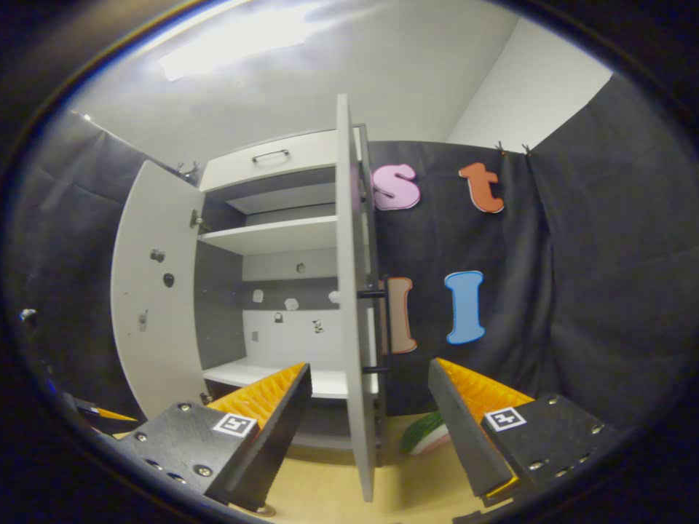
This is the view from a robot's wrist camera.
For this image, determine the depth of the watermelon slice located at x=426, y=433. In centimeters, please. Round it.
Maybe 47 cm.

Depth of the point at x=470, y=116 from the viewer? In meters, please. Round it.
Depth: 1.54 m.

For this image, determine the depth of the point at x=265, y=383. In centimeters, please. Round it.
11 cm from the camera.

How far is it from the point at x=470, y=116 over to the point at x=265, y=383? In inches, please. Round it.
The distance is about 96 in.

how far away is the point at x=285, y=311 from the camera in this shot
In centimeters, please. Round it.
Roughly 78 cm.

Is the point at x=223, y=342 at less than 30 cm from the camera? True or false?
False

